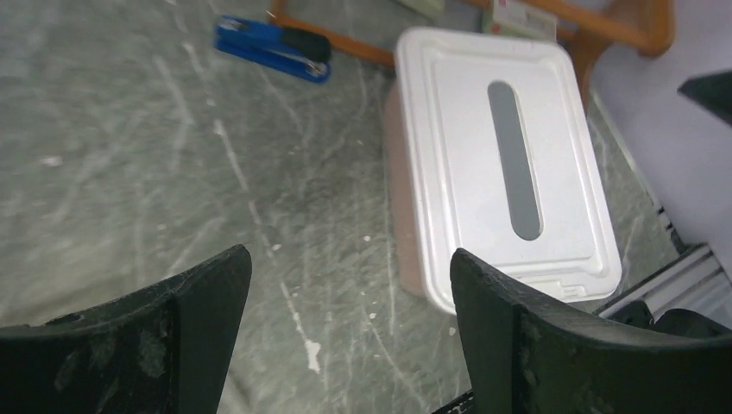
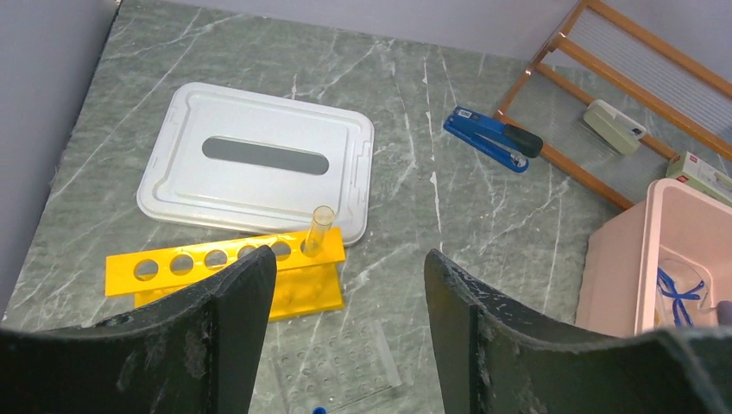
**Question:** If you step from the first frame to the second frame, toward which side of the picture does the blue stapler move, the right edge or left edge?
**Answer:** right edge

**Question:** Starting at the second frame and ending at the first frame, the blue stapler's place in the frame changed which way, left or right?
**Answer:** left

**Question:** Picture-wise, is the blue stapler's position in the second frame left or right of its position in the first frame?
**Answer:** right

